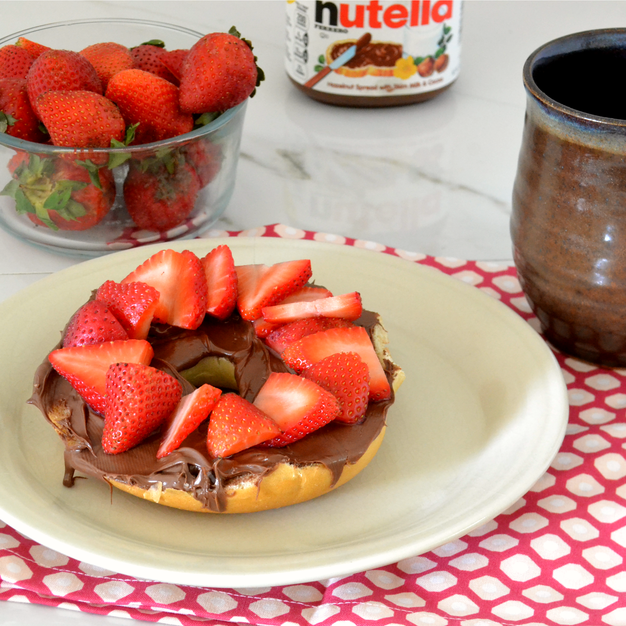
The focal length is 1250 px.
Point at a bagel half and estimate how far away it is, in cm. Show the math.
Position in the image: (231, 486)
Edge pixels: (66, 446), (374, 454)
Apparent span = sqrt((374 - 66)^2 + (454 - 446)^2) = 308 px
Actual span: about 8.9 cm
Distance = focal length * actual span / apparent span = 1250 * 8.9 / 308 = 36.1 cm
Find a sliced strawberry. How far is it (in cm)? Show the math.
Position in the image: (335, 345)
Edge pixels: (294, 341), (383, 370)
Apparent span = sqrt((383 - 294)^2 + (370 - 341)^2) = 94 px
Actual span: about 2.9 cm
Distance = focal length * actual span / apparent span = 1250 * 2.9 / 94 = 38.6 cm
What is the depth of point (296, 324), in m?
0.396
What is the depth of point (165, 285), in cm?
40.3
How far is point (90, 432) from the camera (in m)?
0.367
